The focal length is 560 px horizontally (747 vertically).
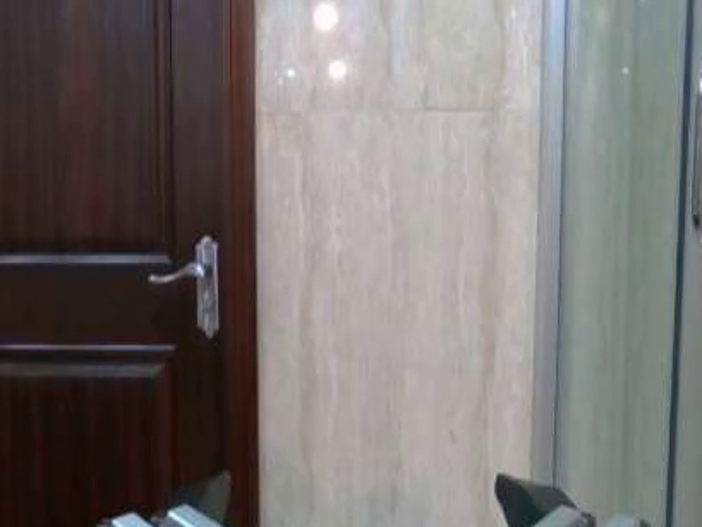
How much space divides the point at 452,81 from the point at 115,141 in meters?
0.66

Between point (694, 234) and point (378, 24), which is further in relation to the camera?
point (378, 24)

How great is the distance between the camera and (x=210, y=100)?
111.7cm

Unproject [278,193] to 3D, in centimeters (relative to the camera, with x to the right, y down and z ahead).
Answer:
(-13.0, -9.5, 102.2)

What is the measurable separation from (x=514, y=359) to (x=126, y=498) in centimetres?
81.5

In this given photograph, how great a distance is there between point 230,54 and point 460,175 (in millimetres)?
441

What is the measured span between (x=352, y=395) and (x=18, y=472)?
728mm

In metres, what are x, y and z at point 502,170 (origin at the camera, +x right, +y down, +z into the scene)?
(0.271, -0.123, 1.018)

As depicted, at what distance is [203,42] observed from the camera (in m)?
1.11

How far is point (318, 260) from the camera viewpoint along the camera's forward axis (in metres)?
1.02

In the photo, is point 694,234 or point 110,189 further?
point 110,189

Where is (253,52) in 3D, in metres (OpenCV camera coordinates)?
(-0.172, -0.278, 0.999)

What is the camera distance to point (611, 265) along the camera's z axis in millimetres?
1006

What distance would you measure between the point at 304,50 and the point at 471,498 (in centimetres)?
68.5

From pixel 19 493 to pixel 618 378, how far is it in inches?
47.51

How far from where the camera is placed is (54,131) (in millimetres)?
1119

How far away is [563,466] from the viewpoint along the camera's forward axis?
0.99 m

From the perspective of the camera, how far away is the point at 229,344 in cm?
101.4

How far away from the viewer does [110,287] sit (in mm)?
1127

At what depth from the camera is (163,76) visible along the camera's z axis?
111.6 cm

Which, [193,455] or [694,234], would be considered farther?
[193,455]
